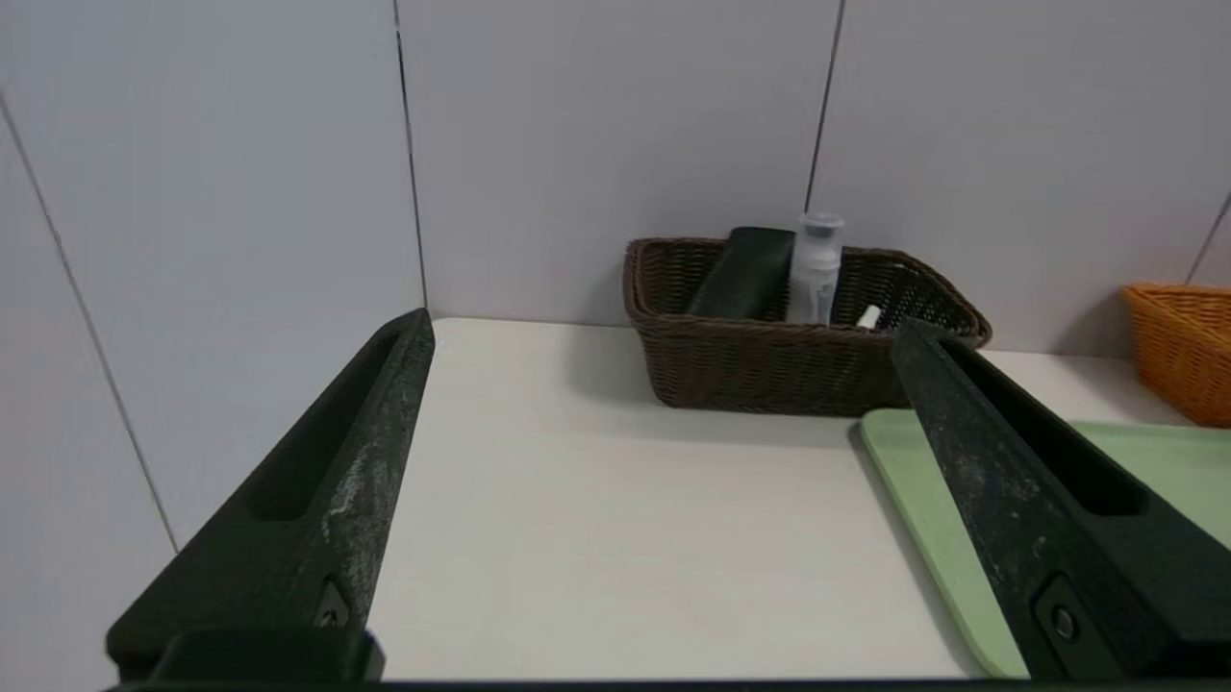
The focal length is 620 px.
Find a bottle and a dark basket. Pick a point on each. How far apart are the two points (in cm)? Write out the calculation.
Bottle: pixel (818, 243), depth ≈ 51.0 cm
Dark basket: pixel (754, 366), depth ≈ 50.8 cm
Offset across the image ≈ 11.5 cm
Depth offset = 51.0 - 50.8 = 0.2 cm
Distance = √(offset across the image² + depth offset²) = √(11.5² + 0.2²) = 11.5 cm
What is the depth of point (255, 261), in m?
0.383
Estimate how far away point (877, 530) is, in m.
0.421
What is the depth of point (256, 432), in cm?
39.5
